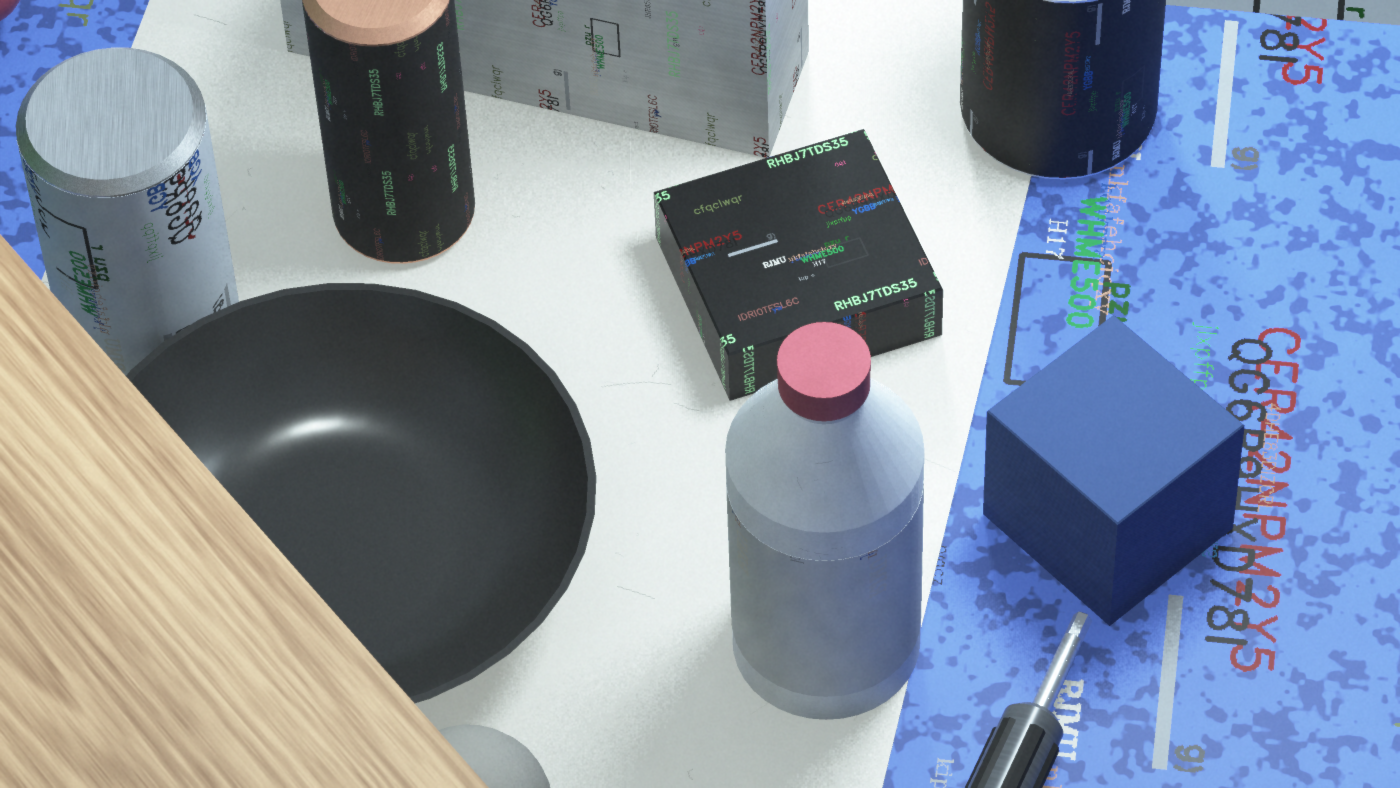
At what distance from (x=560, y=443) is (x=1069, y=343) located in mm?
195

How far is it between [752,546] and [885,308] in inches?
6.49

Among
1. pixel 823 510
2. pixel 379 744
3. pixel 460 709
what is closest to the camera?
pixel 379 744

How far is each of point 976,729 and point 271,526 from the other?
0.261m

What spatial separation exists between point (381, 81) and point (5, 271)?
35.2 centimetres

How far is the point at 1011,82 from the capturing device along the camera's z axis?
5.808ft

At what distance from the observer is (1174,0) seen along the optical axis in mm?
2743

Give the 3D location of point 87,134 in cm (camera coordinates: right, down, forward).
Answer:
(-21.1, -8.9, 168.0)

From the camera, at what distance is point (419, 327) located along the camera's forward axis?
1.745 meters

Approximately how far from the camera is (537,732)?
5.504 feet

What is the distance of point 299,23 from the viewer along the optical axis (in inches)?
72.44

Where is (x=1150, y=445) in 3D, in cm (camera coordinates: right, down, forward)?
(15.4, 1.8, 166.5)

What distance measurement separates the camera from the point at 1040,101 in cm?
177.2

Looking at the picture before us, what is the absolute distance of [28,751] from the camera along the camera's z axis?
1280mm

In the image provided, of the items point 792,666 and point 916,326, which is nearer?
point 792,666

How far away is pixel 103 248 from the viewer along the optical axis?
1.693m

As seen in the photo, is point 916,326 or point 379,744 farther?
point 916,326

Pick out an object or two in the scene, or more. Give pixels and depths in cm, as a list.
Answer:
- bowl (391, 463): 174.0 cm
- bottle (825, 531): 158.4 cm
